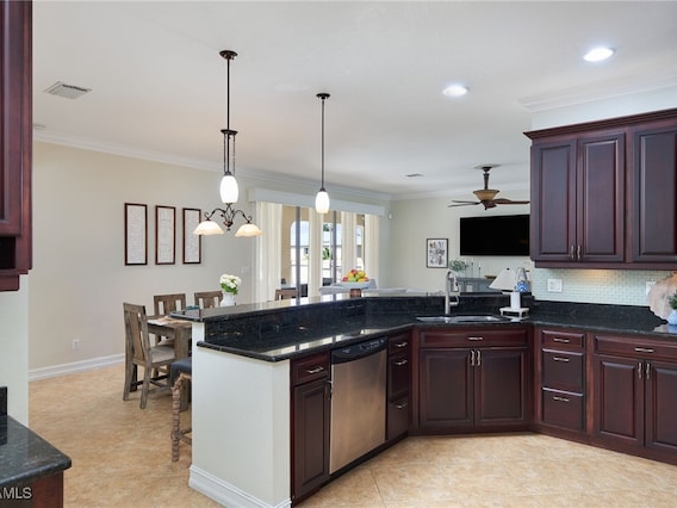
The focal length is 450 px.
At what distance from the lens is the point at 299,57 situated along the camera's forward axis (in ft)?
10.2

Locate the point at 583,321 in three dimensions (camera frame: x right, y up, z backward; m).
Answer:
(1.94, -0.53, -3.60)

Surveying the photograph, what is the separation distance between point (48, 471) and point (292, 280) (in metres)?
6.79

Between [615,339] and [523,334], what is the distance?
2.04 ft

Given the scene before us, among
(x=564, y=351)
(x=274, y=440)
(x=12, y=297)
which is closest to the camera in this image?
(x=12, y=297)

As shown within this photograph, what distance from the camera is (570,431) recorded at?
3452 mm

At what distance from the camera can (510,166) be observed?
710cm

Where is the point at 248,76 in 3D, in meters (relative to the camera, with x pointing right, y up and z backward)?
(-0.69, 1.36, -3.44)

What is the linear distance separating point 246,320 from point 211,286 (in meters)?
3.96

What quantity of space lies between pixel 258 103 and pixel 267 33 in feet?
4.32

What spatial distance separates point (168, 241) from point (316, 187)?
10.5 ft

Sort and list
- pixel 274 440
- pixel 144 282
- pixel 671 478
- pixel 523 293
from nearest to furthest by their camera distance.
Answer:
1. pixel 274 440
2. pixel 671 478
3. pixel 523 293
4. pixel 144 282

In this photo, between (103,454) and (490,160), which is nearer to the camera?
(103,454)

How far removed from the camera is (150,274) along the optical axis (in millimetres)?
5932

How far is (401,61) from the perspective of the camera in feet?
10.4

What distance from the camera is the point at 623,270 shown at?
3650 mm

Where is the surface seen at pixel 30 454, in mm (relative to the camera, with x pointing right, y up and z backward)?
(-935, -609, -1350)

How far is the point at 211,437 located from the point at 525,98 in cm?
365

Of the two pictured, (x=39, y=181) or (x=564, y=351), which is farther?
(x=39, y=181)

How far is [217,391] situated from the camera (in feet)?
8.64

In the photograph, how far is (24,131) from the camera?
54.3 inches

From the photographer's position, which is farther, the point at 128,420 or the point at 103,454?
the point at 128,420

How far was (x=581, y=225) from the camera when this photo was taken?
3693 mm
